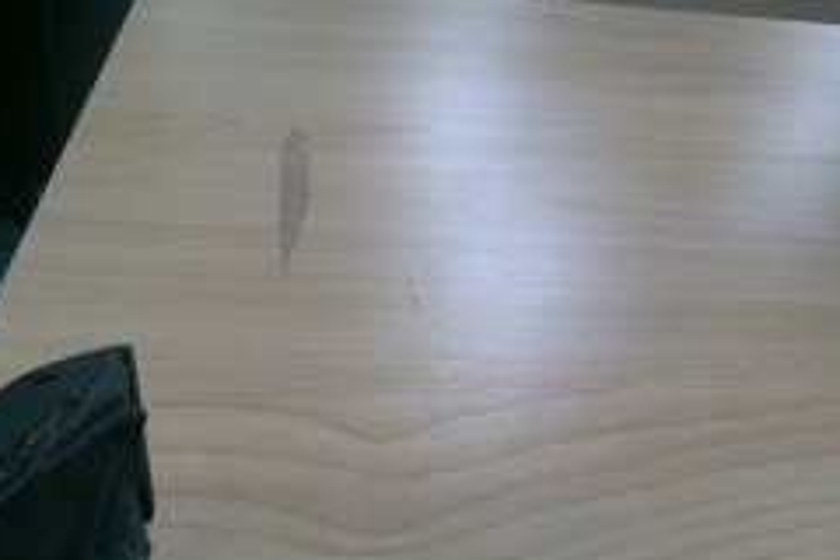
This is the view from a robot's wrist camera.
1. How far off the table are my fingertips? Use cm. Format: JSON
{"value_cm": 5.1}
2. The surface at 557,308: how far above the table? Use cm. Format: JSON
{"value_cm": 0.0}
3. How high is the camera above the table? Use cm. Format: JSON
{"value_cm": 12.4}
